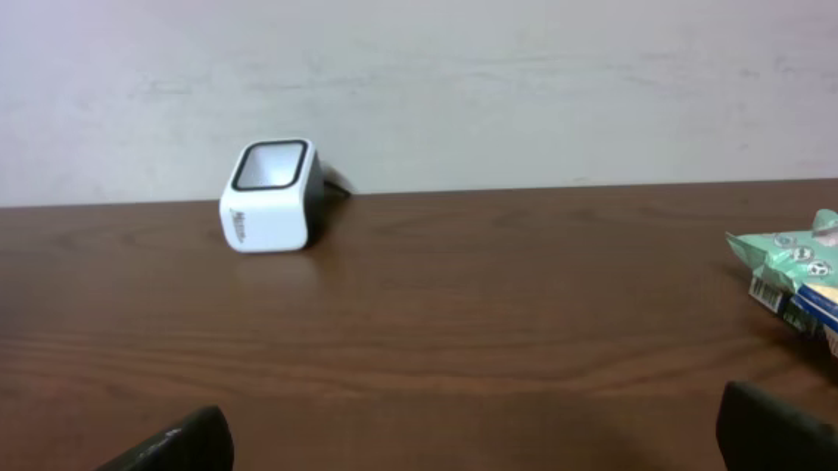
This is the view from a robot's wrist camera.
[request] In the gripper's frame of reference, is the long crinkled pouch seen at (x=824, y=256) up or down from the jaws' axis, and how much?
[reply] Down by 6.8 cm.
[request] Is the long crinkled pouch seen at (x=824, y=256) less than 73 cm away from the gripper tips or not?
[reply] Yes.
